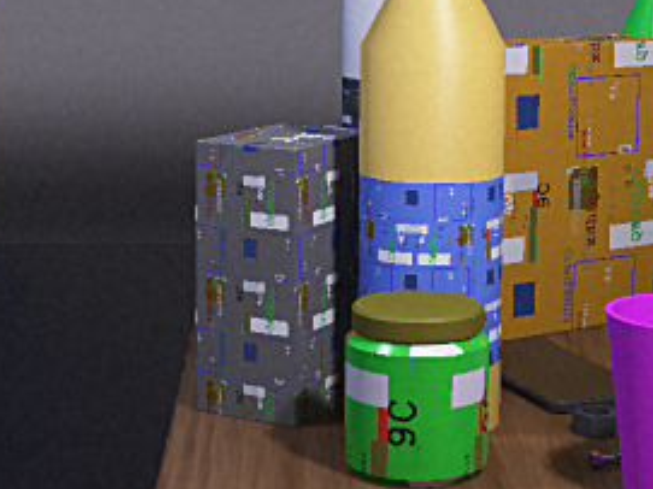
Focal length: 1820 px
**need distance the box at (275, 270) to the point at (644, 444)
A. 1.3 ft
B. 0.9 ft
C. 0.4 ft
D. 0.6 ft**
B

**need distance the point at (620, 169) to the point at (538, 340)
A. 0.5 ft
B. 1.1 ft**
A

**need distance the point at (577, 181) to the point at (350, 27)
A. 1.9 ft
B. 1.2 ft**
B

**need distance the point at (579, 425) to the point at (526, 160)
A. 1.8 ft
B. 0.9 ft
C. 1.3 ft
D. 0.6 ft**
B

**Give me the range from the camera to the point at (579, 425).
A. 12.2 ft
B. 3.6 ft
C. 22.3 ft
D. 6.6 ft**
B

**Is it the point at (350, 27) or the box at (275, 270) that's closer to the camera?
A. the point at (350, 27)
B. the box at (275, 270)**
B

